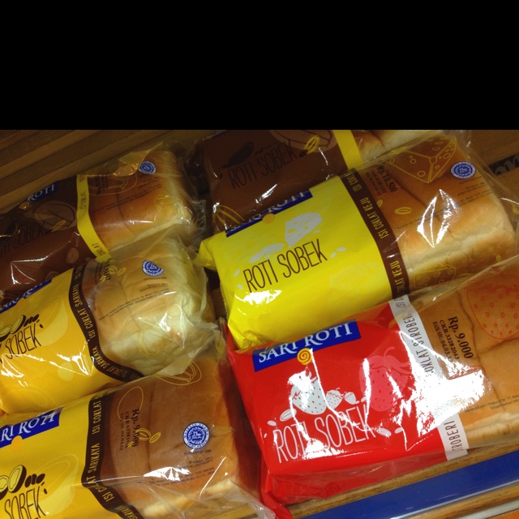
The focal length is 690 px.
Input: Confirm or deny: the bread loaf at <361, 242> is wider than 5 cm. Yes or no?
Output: yes
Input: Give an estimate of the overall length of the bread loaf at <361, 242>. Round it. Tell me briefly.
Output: At full length, the bread loaf at <361, 242> measures close to 20 cm.
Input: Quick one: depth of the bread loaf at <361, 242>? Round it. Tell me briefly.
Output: From the viewpoint of this photo, the bread loaf at <361, 242> is 44 cm away.
